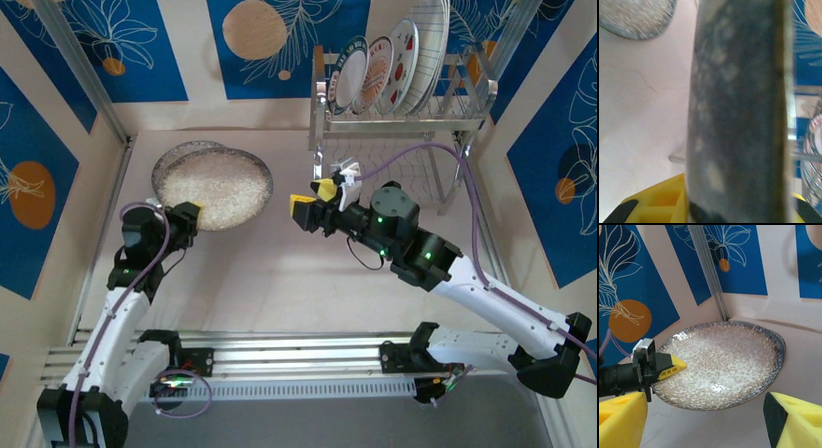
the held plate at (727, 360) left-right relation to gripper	right
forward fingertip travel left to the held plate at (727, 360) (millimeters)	241
